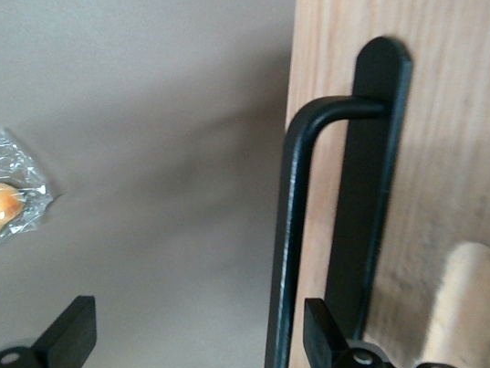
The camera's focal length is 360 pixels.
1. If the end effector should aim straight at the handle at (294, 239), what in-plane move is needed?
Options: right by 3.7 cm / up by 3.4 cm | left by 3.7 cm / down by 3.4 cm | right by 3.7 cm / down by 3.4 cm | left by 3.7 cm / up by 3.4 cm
right by 3.7 cm / up by 3.4 cm
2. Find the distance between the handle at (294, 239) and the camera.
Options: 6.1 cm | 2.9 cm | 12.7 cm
12.7 cm
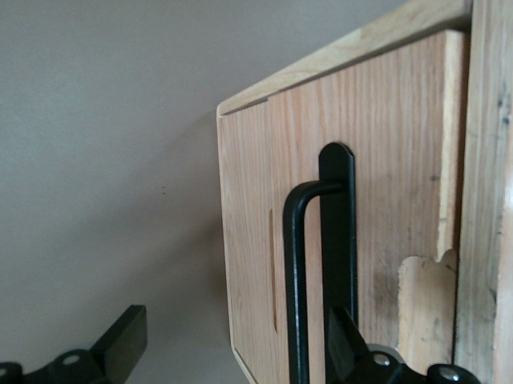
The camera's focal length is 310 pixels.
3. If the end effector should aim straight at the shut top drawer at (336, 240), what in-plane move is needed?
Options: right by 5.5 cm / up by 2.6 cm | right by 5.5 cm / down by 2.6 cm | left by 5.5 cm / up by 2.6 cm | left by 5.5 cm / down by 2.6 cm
right by 5.5 cm / up by 2.6 cm
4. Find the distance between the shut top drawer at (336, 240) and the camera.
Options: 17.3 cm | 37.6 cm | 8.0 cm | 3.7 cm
17.3 cm
